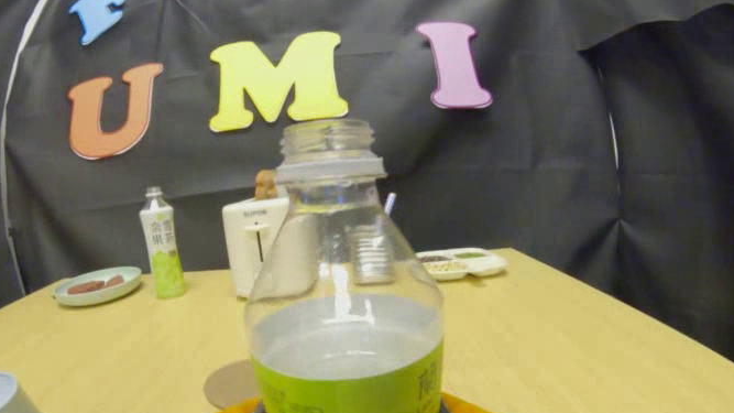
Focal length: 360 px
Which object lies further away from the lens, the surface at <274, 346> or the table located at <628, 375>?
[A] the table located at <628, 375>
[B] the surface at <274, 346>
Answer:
[A] the table located at <628, 375>
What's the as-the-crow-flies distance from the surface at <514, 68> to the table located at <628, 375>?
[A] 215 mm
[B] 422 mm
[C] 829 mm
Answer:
[C] 829 mm
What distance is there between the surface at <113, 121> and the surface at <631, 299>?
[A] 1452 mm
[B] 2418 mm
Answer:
[A] 1452 mm
